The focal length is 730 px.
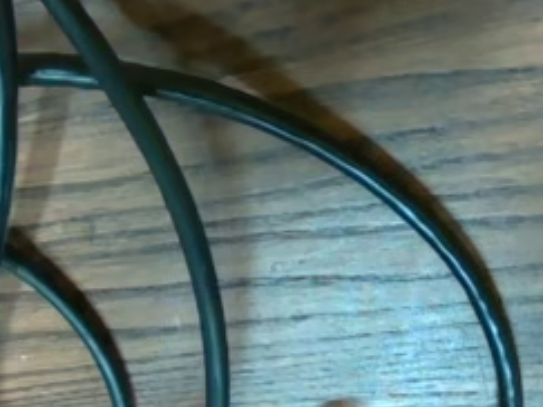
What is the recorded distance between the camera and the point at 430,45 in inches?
4.36

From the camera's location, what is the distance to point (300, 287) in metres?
0.133

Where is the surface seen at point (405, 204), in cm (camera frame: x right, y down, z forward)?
(2.3, 0.0, 12.1)

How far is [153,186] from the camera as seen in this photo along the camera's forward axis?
12.7 cm

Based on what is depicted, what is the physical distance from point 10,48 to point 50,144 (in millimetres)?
20

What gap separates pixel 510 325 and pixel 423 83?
0.050m

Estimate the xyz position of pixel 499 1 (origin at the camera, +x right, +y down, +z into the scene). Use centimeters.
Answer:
(3.3, -2.9, 10.7)

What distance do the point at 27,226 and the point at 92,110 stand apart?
2.7 centimetres

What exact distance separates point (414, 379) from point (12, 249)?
0.081 m

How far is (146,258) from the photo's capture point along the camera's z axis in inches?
5.29

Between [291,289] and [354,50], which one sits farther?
[291,289]

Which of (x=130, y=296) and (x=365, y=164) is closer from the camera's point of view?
(x=365, y=164)

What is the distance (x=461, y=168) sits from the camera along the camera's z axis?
0.392 ft

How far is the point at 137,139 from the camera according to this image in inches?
4.56

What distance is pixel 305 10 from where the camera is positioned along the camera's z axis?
11.0cm

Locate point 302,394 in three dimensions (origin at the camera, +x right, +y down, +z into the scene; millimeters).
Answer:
(6, 39, 145)

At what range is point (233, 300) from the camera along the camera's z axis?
0.448ft

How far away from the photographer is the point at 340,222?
126 mm

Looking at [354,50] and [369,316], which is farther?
[369,316]

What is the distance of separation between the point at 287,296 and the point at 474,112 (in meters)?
0.047

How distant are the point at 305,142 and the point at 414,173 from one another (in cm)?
1.9
